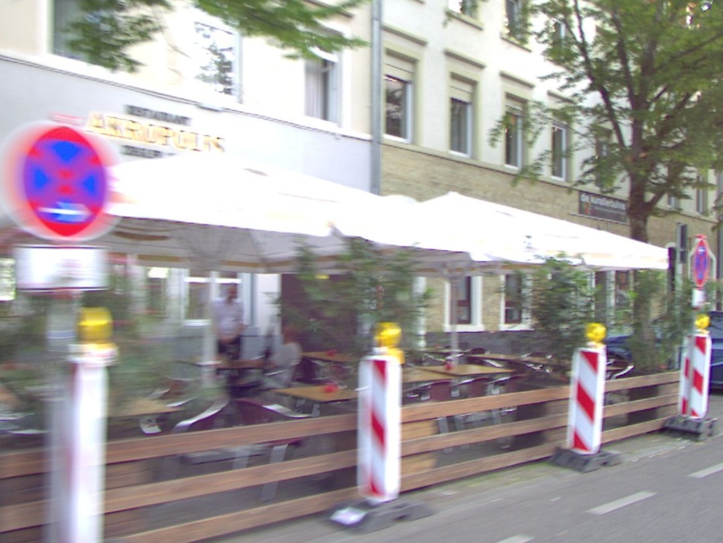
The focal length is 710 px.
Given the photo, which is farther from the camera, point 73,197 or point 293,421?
point 293,421

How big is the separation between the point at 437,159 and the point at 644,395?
8416mm

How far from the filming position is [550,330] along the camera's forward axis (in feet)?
26.5

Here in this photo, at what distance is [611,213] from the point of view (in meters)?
21.8

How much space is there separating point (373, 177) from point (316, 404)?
8525 mm

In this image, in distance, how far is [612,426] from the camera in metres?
9.33

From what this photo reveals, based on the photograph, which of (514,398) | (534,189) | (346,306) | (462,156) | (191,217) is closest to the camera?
(191,217)

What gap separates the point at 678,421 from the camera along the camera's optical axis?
9.42 m

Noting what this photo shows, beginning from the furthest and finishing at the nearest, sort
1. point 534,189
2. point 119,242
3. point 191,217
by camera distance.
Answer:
point 534,189
point 119,242
point 191,217

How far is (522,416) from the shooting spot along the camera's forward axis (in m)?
7.68

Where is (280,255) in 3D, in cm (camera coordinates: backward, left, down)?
(-978, 114, -21)

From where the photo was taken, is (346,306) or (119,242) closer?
(346,306)

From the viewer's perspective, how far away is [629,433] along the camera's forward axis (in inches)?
354

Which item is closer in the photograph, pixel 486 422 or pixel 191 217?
pixel 191 217

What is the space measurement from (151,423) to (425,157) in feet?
30.9

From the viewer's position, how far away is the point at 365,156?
14530mm

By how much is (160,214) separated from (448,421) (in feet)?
17.9

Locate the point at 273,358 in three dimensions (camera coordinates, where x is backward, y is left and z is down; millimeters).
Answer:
(-8873, 1123, 1062)

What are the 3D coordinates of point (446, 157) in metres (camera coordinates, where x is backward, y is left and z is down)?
(-16.38, -1.87, -2.48)

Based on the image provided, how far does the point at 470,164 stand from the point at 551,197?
11.7ft

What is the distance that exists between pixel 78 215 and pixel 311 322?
2.61m

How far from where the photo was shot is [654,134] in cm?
1274

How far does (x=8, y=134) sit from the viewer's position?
9.53 metres
